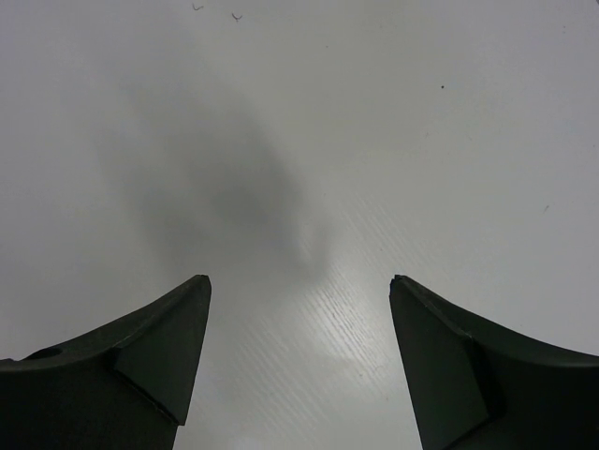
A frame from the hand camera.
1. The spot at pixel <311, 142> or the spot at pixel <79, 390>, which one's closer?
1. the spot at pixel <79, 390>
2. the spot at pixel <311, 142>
1
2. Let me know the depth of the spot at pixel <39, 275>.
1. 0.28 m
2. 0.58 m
1
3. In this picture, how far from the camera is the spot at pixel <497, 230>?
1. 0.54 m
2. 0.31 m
2
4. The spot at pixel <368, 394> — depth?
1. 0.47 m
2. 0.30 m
2
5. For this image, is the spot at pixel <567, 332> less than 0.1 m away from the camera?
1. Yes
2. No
2
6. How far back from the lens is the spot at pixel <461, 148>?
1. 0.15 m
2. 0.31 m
2
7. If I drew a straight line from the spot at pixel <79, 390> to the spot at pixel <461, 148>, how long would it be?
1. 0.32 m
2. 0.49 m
1
